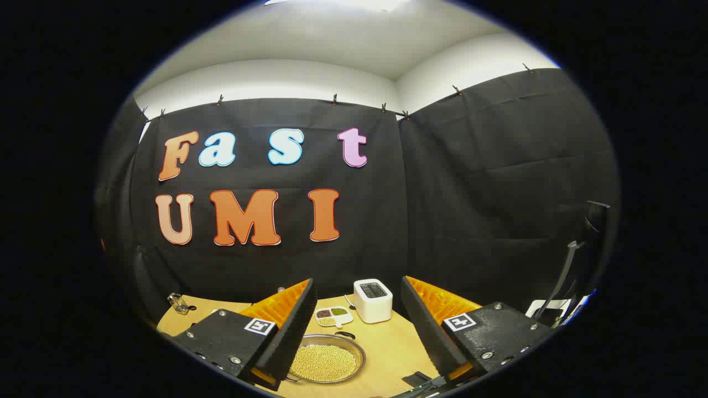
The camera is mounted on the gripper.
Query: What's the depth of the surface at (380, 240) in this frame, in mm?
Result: 1037 millimetres
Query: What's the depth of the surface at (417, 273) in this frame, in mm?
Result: 1049 millimetres
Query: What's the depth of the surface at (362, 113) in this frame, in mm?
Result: 1062 millimetres
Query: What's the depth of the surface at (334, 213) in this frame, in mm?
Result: 931 millimetres
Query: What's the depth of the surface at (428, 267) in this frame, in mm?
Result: 973 millimetres
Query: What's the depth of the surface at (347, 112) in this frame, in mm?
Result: 1021 millimetres
